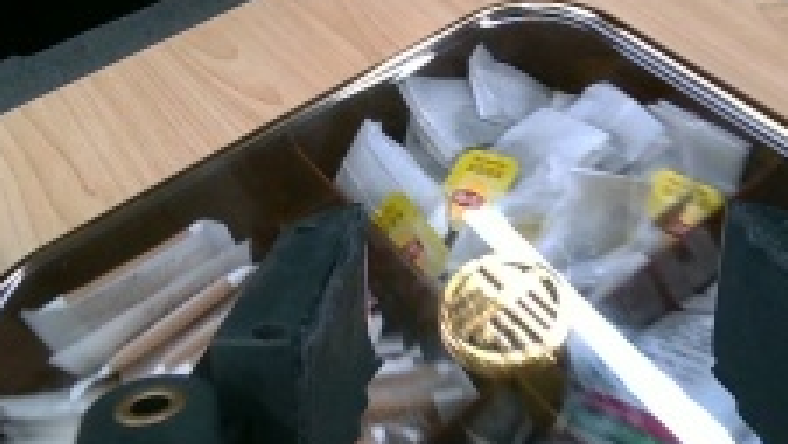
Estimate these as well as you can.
Estimate the distance from the camera to the small golden round knob located at 506,305. [inches]
Approx. 8 inches
Is the small golden round knob located at 506,305 small enough across to fit a 2 inches opening?
Yep
